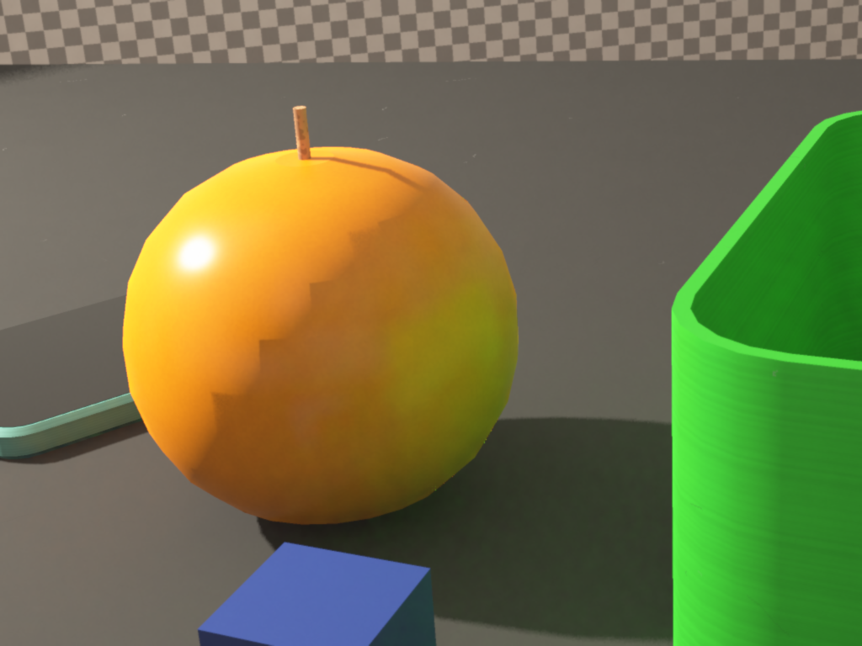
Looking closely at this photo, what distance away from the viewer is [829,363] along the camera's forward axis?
7.29 inches

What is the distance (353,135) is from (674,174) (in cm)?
15.2

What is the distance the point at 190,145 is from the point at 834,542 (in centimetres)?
45.3

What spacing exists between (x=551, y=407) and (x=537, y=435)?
0.01 metres

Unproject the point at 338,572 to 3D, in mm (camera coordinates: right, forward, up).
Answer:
(-15, 226, -40)

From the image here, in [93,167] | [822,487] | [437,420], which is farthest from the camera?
[93,167]

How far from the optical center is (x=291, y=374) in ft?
0.83

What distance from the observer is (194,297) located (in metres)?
0.26

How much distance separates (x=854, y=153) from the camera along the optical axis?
12.05 inches

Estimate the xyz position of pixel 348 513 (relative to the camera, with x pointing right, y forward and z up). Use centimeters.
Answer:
(-1.6, 27.5, -3.7)

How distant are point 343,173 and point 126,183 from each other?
0.991ft

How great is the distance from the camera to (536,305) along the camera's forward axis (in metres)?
0.40

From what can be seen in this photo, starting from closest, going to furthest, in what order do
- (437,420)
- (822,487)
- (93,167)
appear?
(822,487) → (437,420) → (93,167)

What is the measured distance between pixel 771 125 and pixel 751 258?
0.34 meters

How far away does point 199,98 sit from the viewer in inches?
27.23

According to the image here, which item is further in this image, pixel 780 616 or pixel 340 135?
pixel 340 135

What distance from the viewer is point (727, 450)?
0.20 meters

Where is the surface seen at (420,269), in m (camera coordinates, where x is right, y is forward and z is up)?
(-0.002, 0.261, 0.010)

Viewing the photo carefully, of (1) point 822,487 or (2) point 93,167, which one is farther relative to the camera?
(2) point 93,167

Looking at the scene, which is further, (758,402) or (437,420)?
(437,420)

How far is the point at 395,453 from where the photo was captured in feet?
0.86

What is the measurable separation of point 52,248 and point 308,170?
9.29 inches

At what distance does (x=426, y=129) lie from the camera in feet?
1.98
